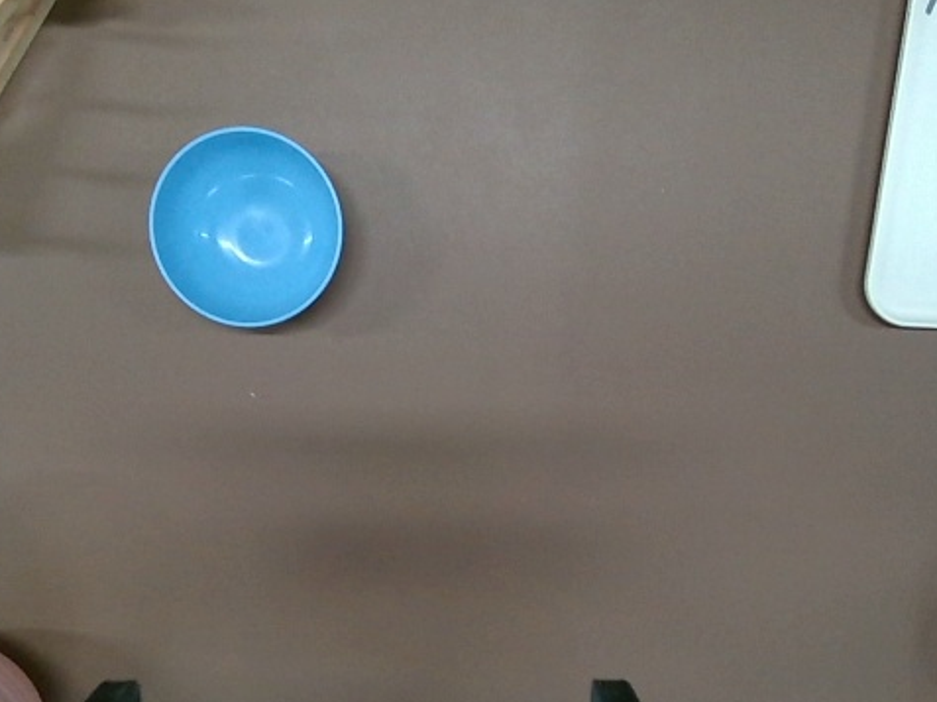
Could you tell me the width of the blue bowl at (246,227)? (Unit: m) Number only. 0.135
